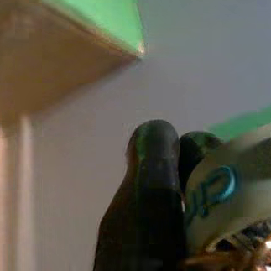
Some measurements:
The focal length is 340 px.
How far from the camera would you say the spot at (x=7, y=158) is (cm)? -> Approx. 88.7cm.
How far from the camera would you say the spot at (x=65, y=105) is (cm)? -> Approx. 79.2cm.
How far from the camera would you say the spot at (x=57, y=74) is (cm)? -> Approx. 74.7cm.
How far from the camera would you say the spot at (x=12, y=269) is (cm)? -> Approx. 77.5cm.
How far from the camera would you say the spot at (x=79, y=106) is (cm)? -> Approx. 75.6cm.
How far from the camera would you say the spot at (x=28, y=75) is (cm)? -> Approx. 74.4cm.
I'd like the distance from the camera to the spot at (x=143, y=50). Use cm. -> Approx. 67.2cm.
